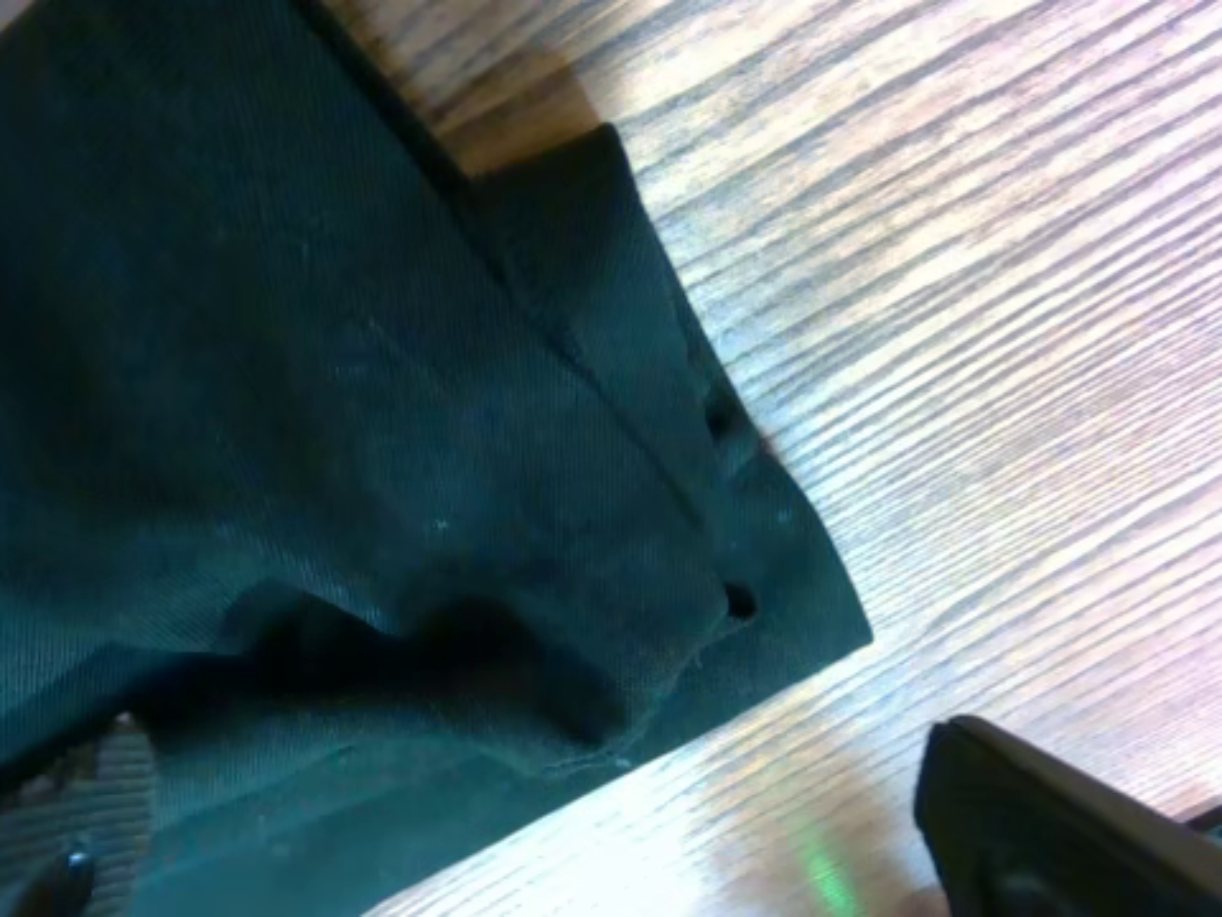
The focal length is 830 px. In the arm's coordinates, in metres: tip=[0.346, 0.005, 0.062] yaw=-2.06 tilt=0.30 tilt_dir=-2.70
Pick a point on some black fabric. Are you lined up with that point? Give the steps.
Black fabric: at (245, 444)
Spot straight below the gripper: (455, 476)
Offset right in the image ≈ -0.032 m
Offset up in the image ≈ 0.010 m
Image right, in the arm's axes = (cos(yaw), sin(yaw)) = (cos(-2.06), sin(-2.06)) = (-0.470, -0.883)
Image up, in the arm's axes = (-sin(yaw), cos(yaw)) = (0.883, -0.470)
Move = offset right × image right + offset up × image up = -0.032 × (-0.470, -0.883) + 0.010 × (0.883, -0.470) = (0.024, 0.024) m
Target = tip + move = (0.346, 0.005) + (0.024, 0.024) = (0.370, 0.029) m
Length of the move = √(0.024² + 0.024²) = 0.034 m
Lined up (within 0.02 m)? 0.034 ≥ 0.02, so no
